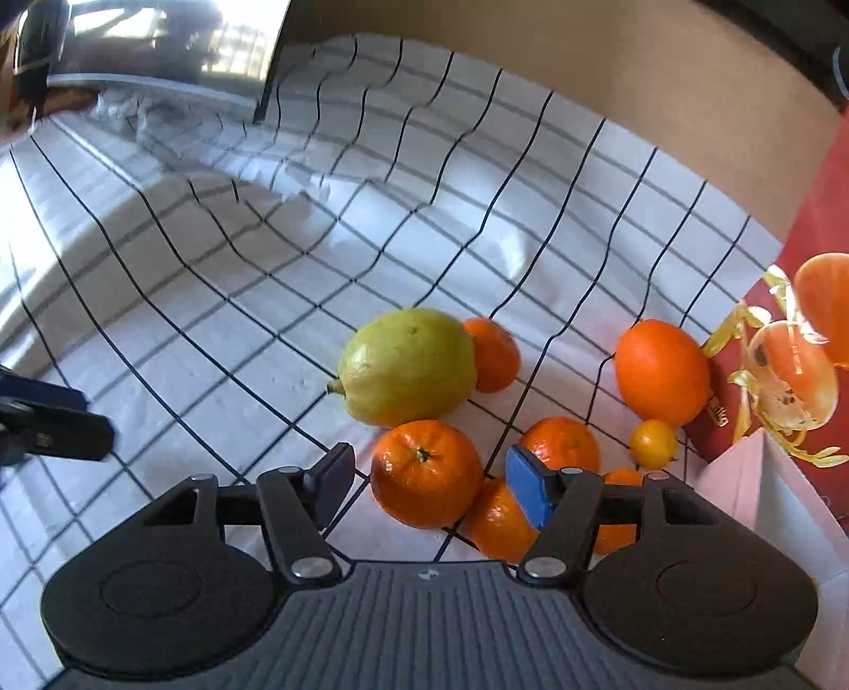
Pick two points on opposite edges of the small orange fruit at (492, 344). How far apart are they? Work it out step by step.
Physical size ≈ 4.1 cm
Endpoints: (487, 318), (502, 389)
Apparent size = √((502 − 487)² + (389 − 318)²) = 73 px
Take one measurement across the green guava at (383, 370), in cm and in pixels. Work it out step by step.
Physical size ≈ 6.9 cm
Endpoints: (330, 382), (473, 352)
Apparent size = √((473 − 330)² + (382 − 352)²) = 146 px
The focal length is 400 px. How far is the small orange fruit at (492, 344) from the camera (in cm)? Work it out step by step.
Depth = focal length × physical size / apparent size = 400 × 4.1 / 73 = 22.5 cm
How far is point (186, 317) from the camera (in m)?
0.21
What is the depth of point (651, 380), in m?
0.23
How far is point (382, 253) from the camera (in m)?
0.28
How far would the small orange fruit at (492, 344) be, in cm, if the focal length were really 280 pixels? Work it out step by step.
Depth = focal length × physical size / apparent size = 280 × 4.1 / 73 = 15.7 cm
